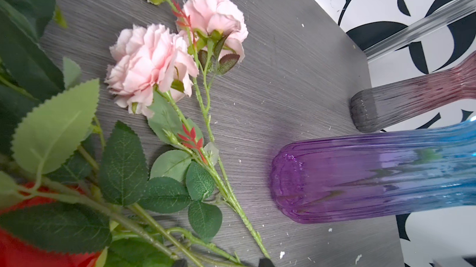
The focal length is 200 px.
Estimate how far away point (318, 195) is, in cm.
22.3
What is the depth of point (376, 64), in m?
0.705
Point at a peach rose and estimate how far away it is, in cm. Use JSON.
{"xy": [149, 51], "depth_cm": 14.3}
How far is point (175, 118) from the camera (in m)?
0.196
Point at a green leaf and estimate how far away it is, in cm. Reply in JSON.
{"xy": [123, 175], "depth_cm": 13.5}
